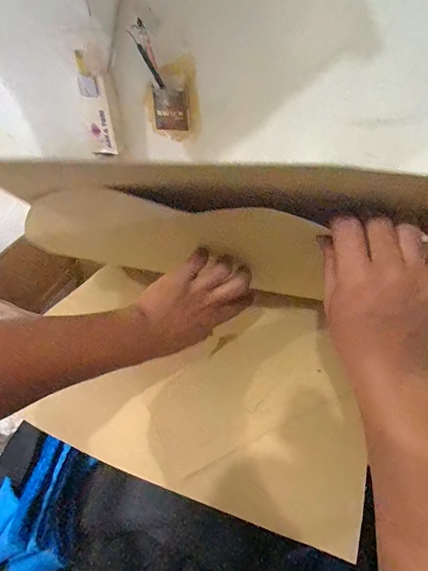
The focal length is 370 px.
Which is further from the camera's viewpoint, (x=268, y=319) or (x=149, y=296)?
(x=268, y=319)

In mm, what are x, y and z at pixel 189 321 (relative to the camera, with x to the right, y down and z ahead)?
(-25, 37, 385)

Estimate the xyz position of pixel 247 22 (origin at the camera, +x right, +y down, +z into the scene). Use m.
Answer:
(0.049, -0.390, 0.556)

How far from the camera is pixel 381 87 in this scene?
2.010ft

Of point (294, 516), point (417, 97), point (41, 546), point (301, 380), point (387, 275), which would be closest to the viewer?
point (387, 275)

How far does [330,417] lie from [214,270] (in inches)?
8.07

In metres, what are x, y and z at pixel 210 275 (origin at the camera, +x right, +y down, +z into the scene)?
(-0.004, -0.011, 0.396)

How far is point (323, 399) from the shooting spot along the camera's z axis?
0.429 metres

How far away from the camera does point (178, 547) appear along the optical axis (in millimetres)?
555

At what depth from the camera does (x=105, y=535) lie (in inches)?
21.85

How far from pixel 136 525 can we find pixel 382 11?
2.786 feet

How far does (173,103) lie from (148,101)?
0.064 meters

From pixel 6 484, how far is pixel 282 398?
1.533 feet

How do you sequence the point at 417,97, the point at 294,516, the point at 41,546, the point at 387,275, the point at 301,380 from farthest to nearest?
1. the point at 417,97
2. the point at 41,546
3. the point at 301,380
4. the point at 294,516
5. the point at 387,275

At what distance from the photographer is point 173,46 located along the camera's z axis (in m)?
0.564

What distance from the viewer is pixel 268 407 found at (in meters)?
0.429

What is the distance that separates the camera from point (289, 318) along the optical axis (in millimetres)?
537

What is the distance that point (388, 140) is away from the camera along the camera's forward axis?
647 mm

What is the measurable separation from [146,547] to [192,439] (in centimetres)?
26.6

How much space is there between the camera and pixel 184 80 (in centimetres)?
58.7

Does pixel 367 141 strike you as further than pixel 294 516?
Yes

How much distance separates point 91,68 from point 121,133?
10.7 centimetres

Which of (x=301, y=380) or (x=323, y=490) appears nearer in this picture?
(x=323, y=490)
